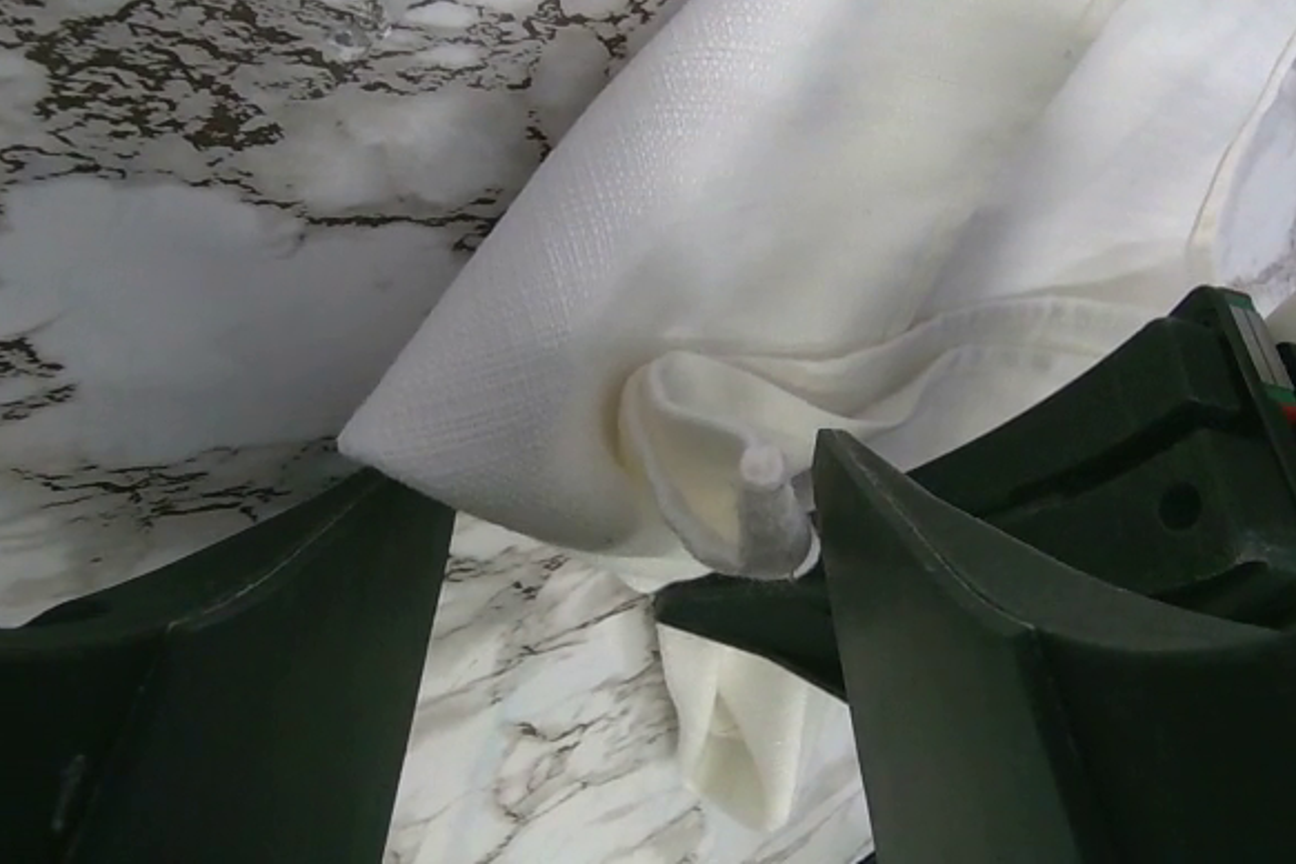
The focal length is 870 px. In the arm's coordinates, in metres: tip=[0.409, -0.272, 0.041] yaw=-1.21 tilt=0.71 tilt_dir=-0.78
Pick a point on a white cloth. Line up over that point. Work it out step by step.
White cloth: pixel (768, 505)
Going straight down, the gripper lands at: (633, 451)
Offset right in the image ≈ 0.009 m
Offset up in the image ≈ 0.000 m
Image right, in the arm's axes = (cos(yaw), sin(yaw)) = (cos(-1.21), sin(-1.21)) = (0.353, -0.936)
Image up, in the arm's axes = (-sin(yaw), cos(yaw)) = (0.936, 0.353)
Move = offset right × image right + offset up × image up = 0.009 × (0.353, -0.936) + 0.000 × (0.936, 0.353) = (0.003, -0.008) m
New position = tip + move = (0.409, -0.272) + (0.003, -0.008) = (0.412, -0.280) m
Distance to move = √(0.003² + (-0.008)²) = 0.009 m
Lined up already (within 0.02 m)? 0.009 < 0.02, so yes
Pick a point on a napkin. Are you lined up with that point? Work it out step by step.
Napkin: pixel (843, 176)
Going straight down, the gripper lands at: (633, 451)
Offset right in the image ≈ 0.062 m
Offset up in the image ≈ 0.029 m
Image right, in the arm's axes = (cos(yaw), sin(yaw)) = (cos(-1.21), sin(-1.21)) = (0.353, -0.936)
Image up, in the arm's axes = (-sin(yaw), cos(yaw)) = (0.936, 0.353)
Move = offset right × image right + offset up × image up = 0.062 × (0.353, -0.936) + 0.029 × (0.936, 0.353) = (0.049, -0.048) m
New position = tip + move = (0.409, -0.272) + (0.049, -0.048) = (0.458, -0.320) m
Distance to move = √(0.049² + (-0.048)²) = 0.069 m
Lined up (within 0.02 m)? 0.069 ≥ 0.02, so no
